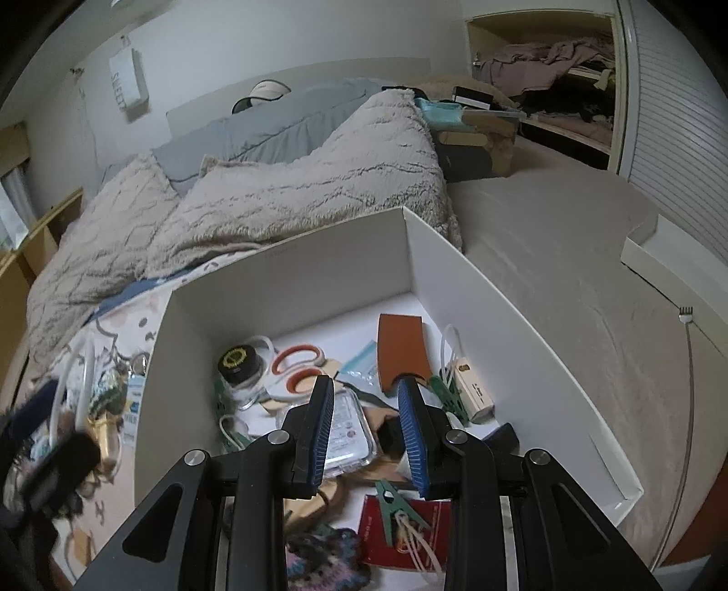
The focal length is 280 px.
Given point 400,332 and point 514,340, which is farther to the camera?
point 400,332

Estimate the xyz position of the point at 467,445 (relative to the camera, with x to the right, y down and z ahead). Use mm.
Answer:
(30, 39, 74)

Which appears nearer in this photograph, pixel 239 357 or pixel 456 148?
pixel 239 357

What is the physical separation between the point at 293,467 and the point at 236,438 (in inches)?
7.31

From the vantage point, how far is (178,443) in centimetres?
16.8

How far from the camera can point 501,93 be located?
2.547ft

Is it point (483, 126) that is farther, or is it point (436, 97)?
point (436, 97)

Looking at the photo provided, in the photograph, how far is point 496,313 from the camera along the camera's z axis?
175 mm

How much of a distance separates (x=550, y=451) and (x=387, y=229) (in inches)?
9.75

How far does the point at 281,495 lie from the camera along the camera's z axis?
64 mm

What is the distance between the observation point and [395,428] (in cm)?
19.7

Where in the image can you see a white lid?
[646,254]

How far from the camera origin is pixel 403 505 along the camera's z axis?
15.6cm

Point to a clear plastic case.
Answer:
(347, 432)

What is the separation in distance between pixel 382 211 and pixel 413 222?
0.034 meters

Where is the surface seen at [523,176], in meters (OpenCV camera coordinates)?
(0.426, -0.375, 0.614)

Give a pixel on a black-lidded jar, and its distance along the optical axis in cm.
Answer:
(239,362), 28.0 cm

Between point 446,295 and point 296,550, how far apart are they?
241 millimetres

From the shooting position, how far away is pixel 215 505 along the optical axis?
0.057m

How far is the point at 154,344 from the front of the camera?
18.7cm
